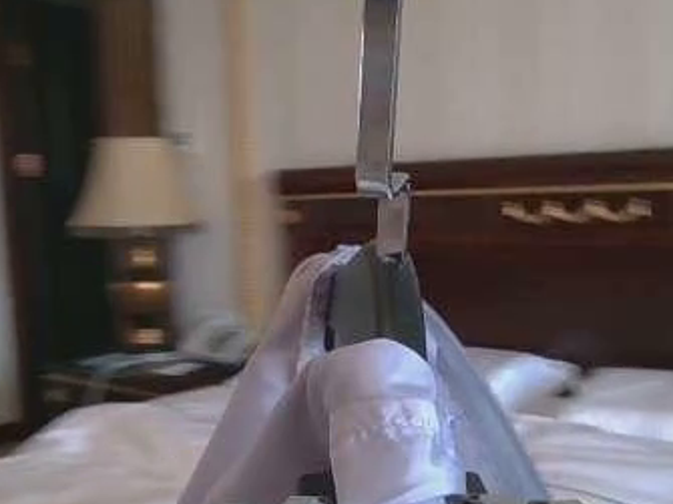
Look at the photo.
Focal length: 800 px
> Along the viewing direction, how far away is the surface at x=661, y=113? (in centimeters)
193 cm, roughly.
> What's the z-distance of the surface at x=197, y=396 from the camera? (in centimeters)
The camera is 182 cm from the surface at x=197, y=396.
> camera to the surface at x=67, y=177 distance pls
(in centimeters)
It's 380 cm away.
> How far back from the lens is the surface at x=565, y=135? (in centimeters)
It's 207 cm away.
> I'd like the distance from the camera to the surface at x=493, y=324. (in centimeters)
Around 218 cm.
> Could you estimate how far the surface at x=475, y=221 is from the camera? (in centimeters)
219 cm.
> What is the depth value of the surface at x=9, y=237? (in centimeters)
Approximately 364 cm.
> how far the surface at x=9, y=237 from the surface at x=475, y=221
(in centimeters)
roughly 238 cm
